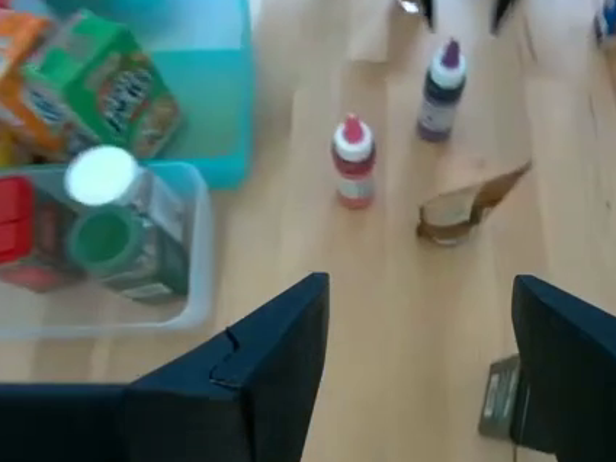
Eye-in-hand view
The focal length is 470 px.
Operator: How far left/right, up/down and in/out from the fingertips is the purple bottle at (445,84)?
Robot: It's 44 mm right, 23 mm up and 295 mm forward.
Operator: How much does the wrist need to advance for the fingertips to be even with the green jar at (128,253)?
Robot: Around 173 mm forward.
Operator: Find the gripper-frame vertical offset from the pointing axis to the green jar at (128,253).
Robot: The TCP, moving up or down in the gripper frame to center on the green jar at (128,253), needs to go 70 mm down.
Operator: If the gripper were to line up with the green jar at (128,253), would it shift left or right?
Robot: My answer: left.
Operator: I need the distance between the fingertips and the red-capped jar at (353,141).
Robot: It measures 245 mm.
